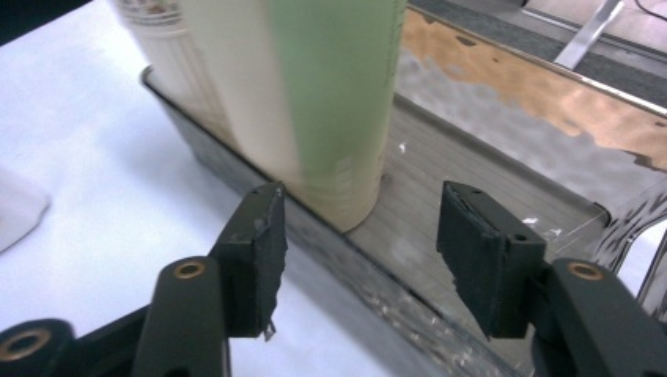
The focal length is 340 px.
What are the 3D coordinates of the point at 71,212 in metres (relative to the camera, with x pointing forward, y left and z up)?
(0.240, 0.184, -0.017)

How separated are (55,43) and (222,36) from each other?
1.162ft

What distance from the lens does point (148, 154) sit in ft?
0.859

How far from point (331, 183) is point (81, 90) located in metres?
0.280

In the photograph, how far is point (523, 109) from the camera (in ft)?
0.702

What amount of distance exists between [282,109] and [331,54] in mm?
27

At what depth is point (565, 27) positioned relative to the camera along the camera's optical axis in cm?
130.9

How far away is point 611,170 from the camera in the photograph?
20.2cm

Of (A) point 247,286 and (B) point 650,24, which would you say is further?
(B) point 650,24

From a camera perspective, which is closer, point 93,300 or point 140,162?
point 93,300

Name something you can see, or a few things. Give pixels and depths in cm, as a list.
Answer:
- shiny back wall [519, 95]: 20.9 cm
- green bottle [334, 101]: 11.7 cm

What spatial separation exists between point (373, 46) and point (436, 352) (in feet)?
0.460

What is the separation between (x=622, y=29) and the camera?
4.225 feet

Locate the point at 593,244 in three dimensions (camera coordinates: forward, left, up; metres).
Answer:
(0.210, -0.163, -0.034)

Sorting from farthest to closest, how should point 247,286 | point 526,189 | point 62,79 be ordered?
point 62,79 → point 526,189 → point 247,286

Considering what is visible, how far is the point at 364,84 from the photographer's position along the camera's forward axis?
0.385 feet

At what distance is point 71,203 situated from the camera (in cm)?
24.4

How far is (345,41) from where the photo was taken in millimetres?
100
